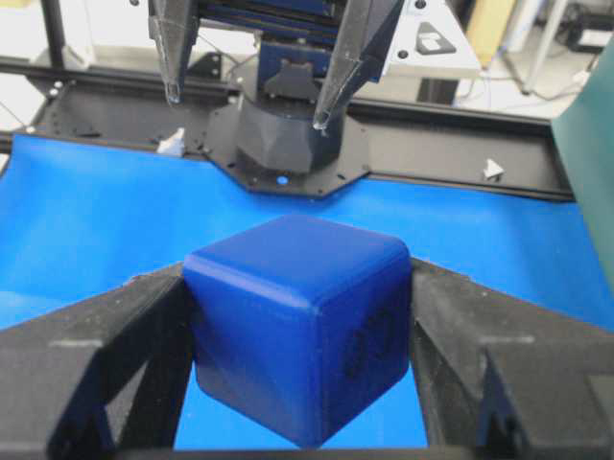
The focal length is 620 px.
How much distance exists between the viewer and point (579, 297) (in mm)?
651

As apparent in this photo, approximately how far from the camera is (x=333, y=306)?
12.2 centimetres

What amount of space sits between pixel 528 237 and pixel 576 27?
1653mm

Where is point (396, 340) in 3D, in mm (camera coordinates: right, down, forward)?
(21, 24, 144)

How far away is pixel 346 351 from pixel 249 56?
850 mm

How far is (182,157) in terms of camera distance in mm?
721

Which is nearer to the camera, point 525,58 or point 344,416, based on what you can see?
point 344,416

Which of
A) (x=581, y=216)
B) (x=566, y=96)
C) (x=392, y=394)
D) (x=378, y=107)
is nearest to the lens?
(x=392, y=394)

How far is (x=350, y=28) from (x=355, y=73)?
0.02m

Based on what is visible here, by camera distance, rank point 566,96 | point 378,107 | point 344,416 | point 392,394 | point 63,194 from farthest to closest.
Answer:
point 566,96 > point 378,107 > point 63,194 > point 392,394 > point 344,416

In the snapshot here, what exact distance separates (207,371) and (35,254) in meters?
0.51

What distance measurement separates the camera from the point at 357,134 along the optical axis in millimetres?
767

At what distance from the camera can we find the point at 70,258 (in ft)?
1.97

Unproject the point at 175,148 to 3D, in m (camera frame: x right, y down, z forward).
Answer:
(-0.147, -0.103, 0.713)

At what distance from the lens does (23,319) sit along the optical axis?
0.54 metres

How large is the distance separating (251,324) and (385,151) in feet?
2.22

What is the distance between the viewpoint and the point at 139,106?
31.37 inches

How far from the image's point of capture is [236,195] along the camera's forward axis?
690 mm

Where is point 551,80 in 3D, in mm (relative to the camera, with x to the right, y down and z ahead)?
(804, -512, 2030)

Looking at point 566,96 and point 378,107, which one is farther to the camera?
point 566,96

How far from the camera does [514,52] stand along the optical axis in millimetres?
2145

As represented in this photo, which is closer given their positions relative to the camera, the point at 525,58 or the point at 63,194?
the point at 63,194

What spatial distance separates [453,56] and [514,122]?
0.24 m
